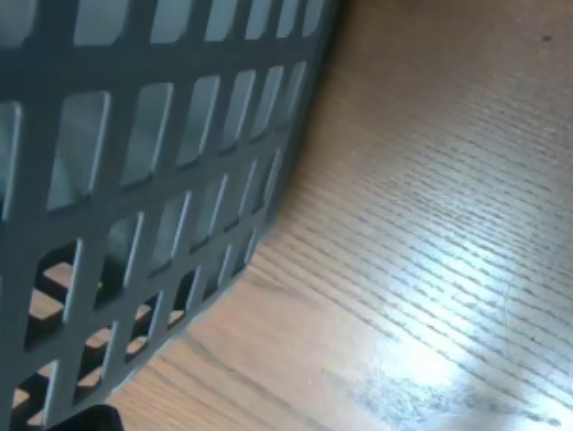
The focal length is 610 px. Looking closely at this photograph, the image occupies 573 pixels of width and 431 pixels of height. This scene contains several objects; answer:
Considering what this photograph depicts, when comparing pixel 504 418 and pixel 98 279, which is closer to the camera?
pixel 98 279

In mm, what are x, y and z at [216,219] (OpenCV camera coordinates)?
(-23, 1, 225)

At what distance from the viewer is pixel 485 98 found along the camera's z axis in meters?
0.255

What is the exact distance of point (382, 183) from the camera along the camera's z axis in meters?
0.287

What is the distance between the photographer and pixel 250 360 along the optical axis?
34.9cm

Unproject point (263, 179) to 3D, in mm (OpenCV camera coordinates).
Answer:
(-8, -15, 261)

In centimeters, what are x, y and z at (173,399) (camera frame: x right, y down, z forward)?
(-6.5, 11.0, 38.2)

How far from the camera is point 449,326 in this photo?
11.34 inches

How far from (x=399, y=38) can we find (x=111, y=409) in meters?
0.211

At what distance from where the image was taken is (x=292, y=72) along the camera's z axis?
0.235m

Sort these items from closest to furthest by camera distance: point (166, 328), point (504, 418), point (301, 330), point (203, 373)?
point (166, 328), point (504, 418), point (301, 330), point (203, 373)

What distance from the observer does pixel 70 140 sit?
0.325 metres

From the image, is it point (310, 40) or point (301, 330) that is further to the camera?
point (301, 330)

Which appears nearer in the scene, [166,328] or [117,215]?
[117,215]

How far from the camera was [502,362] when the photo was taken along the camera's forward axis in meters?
0.279

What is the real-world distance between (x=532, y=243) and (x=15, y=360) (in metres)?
0.202

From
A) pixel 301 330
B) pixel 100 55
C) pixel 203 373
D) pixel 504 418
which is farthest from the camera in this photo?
pixel 203 373

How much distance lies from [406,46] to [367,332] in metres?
0.142

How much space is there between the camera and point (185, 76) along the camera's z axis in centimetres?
16.2

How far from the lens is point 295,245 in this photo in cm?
31.8

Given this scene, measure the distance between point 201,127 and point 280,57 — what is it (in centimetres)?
4.7

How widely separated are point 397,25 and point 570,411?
0.197 m

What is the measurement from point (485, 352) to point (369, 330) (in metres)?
0.060
